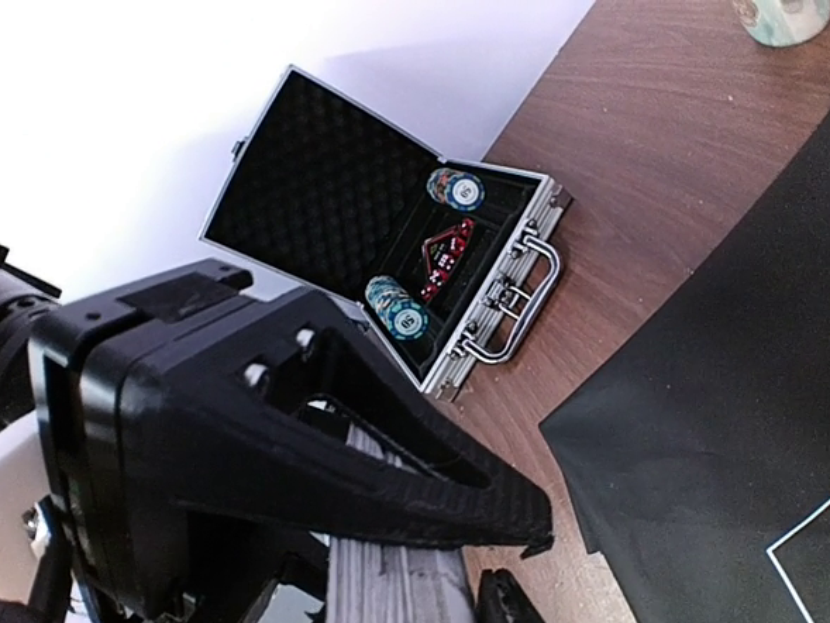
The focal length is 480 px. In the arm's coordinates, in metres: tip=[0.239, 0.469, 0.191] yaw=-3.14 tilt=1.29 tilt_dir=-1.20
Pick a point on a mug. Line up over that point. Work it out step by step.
Mug: pixel (775, 21)
Going straight down, the gripper lands at: (714, 593)
Gap right in the image ≈ 0.210 m
Gap up in the image ≈ 0.276 m
Image right, in the arm's axes = (cos(yaw), sin(yaw)) = (cos(-3.14), sin(-3.14)) = (-1.000, -0.002)
Image up, in the arm's axes = (-sin(yaw), cos(yaw)) = (0.002, -1.000)
Move = gap right × image right + gap up × image up = 0.210 × (-1.000, -0.002) + 0.276 × (0.002, -1.000) = (-0.209, -0.276) m
New position = tip + move = (0.239, 0.469) + (-0.209, -0.276) = (0.030, 0.193) m
Distance to move = √((-0.209)² + (-0.276)²) = 0.346 m
Lined up before the move (within 0.02 m)? 0.346 ≥ 0.02, so no
